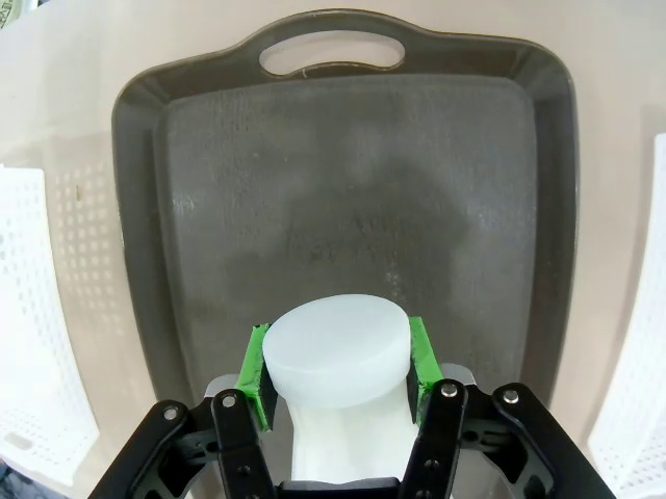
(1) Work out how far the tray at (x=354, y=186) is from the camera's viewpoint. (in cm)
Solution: 22.8 cm.
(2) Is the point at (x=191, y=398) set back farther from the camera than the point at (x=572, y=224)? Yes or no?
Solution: Yes.
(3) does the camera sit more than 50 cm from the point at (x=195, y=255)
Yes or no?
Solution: No.
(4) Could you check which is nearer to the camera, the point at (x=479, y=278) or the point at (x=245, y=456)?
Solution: The point at (x=245, y=456).
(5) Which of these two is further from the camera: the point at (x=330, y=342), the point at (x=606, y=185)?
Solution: The point at (x=606, y=185).
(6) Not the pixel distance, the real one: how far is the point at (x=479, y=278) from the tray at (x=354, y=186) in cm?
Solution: 10.0 cm.
